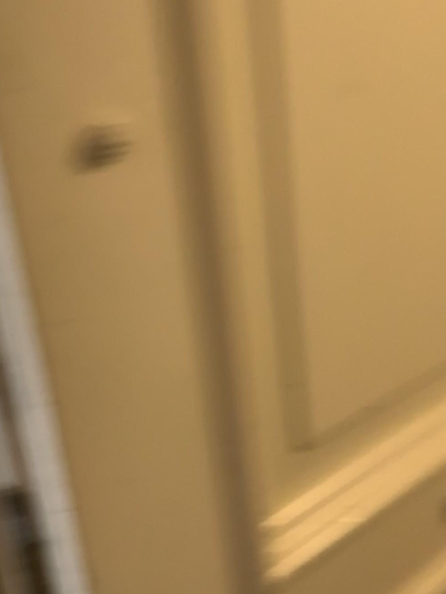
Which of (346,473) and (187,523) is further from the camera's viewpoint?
(346,473)

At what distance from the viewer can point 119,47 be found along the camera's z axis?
393mm

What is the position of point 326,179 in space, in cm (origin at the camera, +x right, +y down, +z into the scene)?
(8, -9, 59)

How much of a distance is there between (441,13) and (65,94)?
1.03ft

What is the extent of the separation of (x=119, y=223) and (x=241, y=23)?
16 centimetres

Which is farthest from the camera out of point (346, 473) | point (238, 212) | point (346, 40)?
point (346, 473)

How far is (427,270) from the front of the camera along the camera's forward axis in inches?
22.7

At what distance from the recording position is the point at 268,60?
0.51m

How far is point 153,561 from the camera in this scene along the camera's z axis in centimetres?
47

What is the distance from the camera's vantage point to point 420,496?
2.00ft

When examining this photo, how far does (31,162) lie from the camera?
0.38 metres

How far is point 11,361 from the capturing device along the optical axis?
426mm

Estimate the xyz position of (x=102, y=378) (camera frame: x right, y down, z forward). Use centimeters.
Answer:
(-7, 5, 43)

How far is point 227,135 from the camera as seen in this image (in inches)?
18.9

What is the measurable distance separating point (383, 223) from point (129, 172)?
0.26m

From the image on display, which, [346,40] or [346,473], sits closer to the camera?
[346,40]

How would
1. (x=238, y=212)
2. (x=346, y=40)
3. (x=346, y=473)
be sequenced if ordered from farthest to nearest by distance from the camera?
(x=346, y=473), (x=346, y=40), (x=238, y=212)

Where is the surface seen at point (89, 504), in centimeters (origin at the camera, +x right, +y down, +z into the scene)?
(-9, 13, 45)

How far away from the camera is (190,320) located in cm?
44

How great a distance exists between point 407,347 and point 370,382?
5cm

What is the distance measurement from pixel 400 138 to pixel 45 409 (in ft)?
1.15

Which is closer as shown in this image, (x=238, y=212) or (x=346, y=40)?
(x=238, y=212)

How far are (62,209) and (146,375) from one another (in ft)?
0.39
